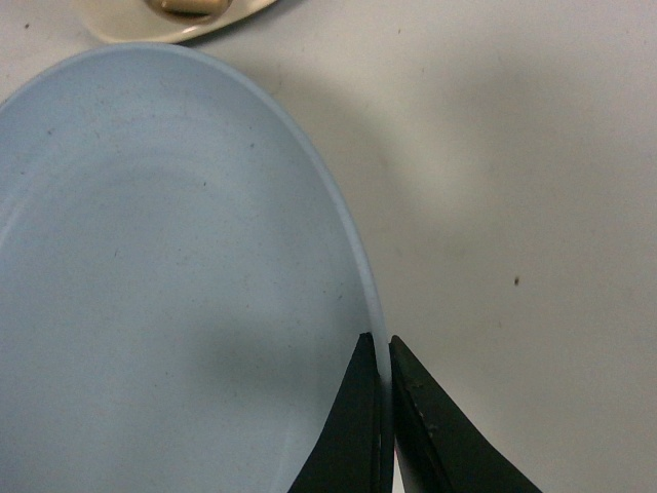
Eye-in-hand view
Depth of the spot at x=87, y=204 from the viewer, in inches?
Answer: 6.5 inches.
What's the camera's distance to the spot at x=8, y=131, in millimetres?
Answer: 163 millimetres.
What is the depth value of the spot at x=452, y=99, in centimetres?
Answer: 17.6 centimetres.
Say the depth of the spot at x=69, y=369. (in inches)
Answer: 6.1 inches.
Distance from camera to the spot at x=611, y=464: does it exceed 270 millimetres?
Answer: No.
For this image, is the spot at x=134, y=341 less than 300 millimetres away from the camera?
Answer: Yes.
